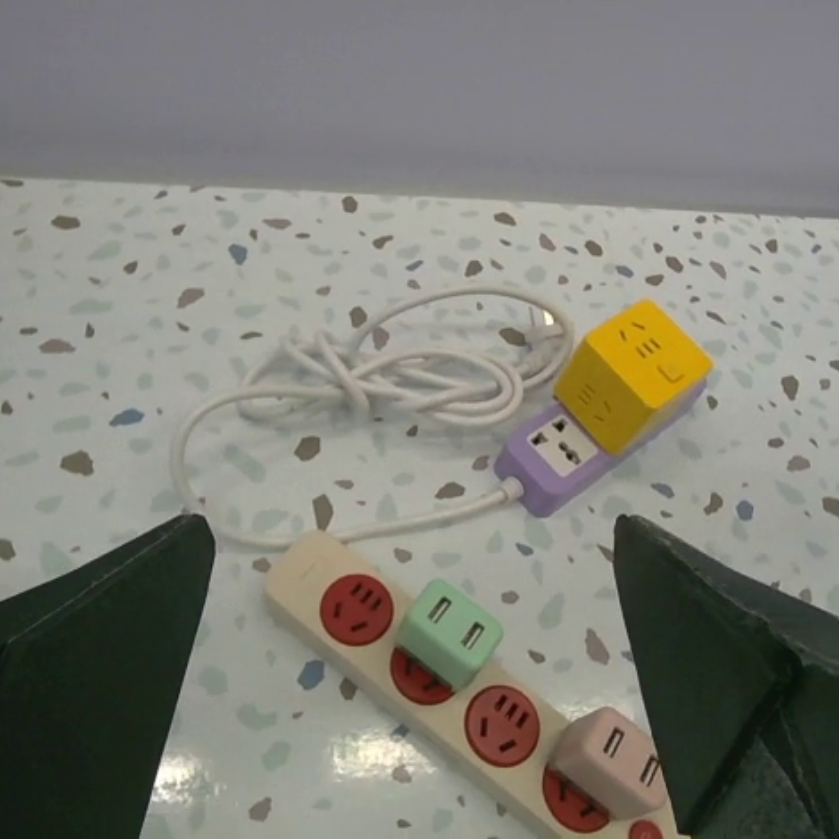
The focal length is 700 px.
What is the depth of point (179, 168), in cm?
55.2
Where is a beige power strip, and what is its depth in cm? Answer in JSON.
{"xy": [304, 572], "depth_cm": 35.5}
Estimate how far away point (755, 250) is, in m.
0.615
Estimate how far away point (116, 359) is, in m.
0.439
